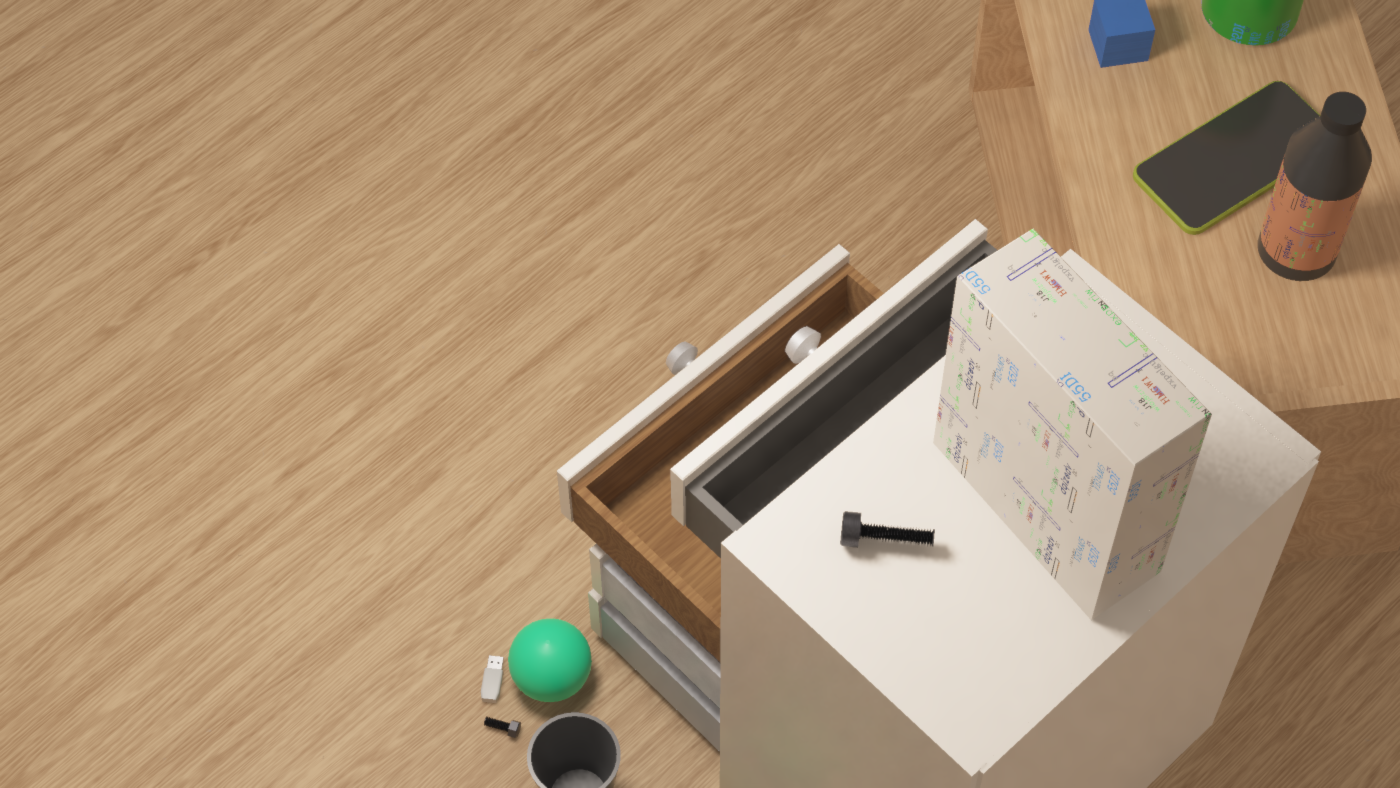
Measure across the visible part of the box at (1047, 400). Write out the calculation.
Real size ≈ 21.0 cm
Endpoints: (954, 296), (1171, 539)
Apparent size = √((1171 - 954)² + (539 - 296)²) = 326 px
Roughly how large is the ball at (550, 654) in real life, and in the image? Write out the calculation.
Real size ≈ 6.5 cm
Endpoints: (550, 618), (550, 701)
Apparent size = 701 - 618 = 83 px
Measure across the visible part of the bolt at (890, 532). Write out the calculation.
Real size ≈ 5.9 cm
Endpoints: (841, 528), (933, 537)
Apparent size = √((933 - 841)² + (537 - 528)²) = 92 px
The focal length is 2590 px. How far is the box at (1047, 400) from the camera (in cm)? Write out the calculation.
Distance = focal length · real size / apparent size = 2590 · 21.0 / 326 = 166.8 cm
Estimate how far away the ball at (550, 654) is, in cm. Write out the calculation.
Distance = focal length · real size / apparent size = 2590 · 6.5 / 83 = 202.8 cm
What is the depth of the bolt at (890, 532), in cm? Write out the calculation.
Distance = focal length · real size / apparent size = 2590 · 5.9 / 92 = 166.1 cm
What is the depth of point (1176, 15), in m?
2.120
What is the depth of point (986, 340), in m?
1.561
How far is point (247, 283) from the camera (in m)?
2.297
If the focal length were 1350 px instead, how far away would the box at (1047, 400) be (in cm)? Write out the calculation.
Distance = focal length · real size / apparent size = 1350 · 21.0 / 326 = 87.0 cm
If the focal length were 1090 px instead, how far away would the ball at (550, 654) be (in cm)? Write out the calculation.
Distance = focal length · real size / apparent size = 1090 · 6.5 / 83 = 85.4 cm
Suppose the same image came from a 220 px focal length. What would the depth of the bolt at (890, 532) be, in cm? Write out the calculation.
Distance = focal length · real size / apparent size = 220 · 5.9 / 92 = 14.1 cm
